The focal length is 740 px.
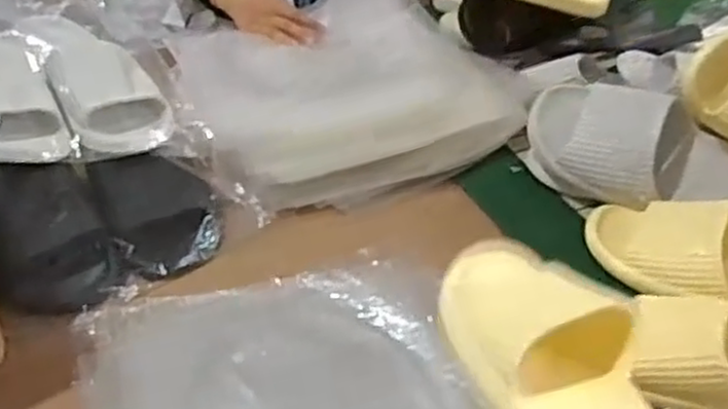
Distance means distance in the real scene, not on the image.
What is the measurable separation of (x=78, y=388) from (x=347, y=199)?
347 mm

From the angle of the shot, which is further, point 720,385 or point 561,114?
point 561,114

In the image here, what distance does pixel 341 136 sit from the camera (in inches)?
33.77

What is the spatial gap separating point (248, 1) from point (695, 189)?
742mm

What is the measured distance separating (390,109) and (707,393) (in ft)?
1.538

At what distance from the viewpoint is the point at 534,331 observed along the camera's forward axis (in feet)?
1.558

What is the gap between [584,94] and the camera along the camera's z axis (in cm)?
80.8

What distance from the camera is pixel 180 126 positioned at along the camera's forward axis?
2.658 ft

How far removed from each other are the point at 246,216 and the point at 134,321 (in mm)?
170

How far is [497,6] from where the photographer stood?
103.5 centimetres

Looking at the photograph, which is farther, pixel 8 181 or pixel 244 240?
pixel 244 240

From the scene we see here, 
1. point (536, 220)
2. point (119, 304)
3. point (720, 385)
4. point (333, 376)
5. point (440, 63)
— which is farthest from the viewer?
point (440, 63)

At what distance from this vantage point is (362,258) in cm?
75.6

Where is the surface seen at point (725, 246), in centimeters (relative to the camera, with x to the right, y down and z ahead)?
(32.5, 3.8, 66.6)

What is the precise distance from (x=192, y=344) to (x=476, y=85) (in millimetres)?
462

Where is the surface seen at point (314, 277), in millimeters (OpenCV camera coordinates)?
(-50, 74, 735)

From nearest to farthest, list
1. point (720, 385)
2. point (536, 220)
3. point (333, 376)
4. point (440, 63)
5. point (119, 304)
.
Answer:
point (720, 385)
point (333, 376)
point (119, 304)
point (536, 220)
point (440, 63)

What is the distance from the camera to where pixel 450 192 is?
84.6cm

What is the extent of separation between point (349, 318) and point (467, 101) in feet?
1.078

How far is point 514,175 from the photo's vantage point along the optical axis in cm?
87.2

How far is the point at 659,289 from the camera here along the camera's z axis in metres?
0.678

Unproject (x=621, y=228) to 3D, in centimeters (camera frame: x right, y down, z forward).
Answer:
(25.3, 2.4, 72.8)
